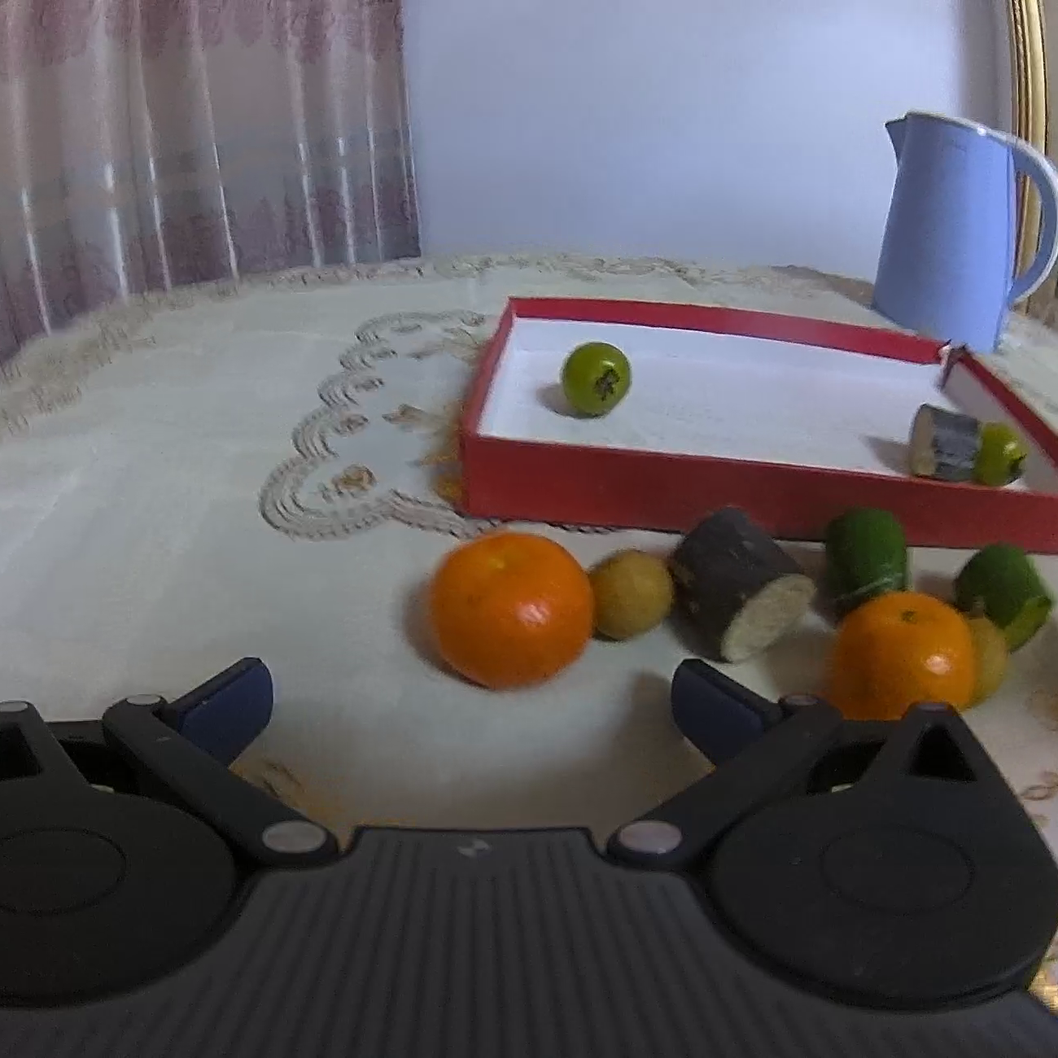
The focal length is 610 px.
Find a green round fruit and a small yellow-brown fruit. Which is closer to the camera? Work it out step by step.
Green round fruit: at (595, 378), depth ≈ 27.1 cm
Small yellow-brown fruit: at (631, 592), depth ≈ 16.5 cm
Comparison: 16.5 < 27.1
Answer: small yellow-brown fruit
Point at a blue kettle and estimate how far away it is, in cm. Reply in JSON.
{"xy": [955, 237], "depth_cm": 38.9}
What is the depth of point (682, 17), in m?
0.791
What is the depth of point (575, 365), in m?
0.274
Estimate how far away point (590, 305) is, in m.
0.349
